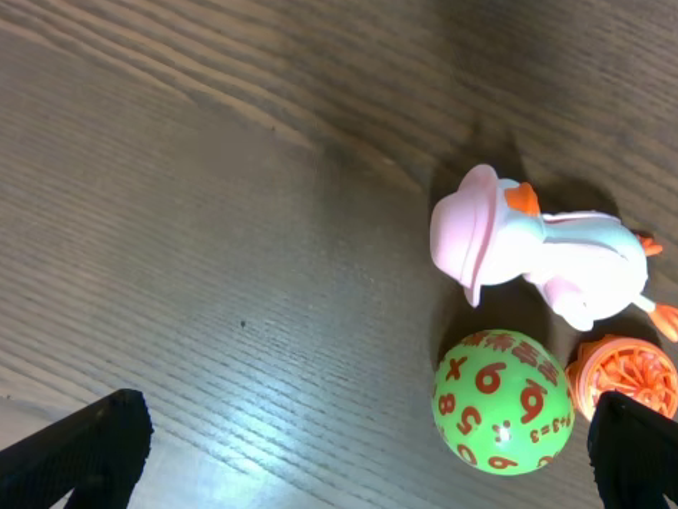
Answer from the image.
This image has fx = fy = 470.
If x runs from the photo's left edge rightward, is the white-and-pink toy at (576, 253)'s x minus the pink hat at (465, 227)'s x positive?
Yes
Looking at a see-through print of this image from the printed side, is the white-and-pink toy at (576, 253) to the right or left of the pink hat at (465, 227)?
Right
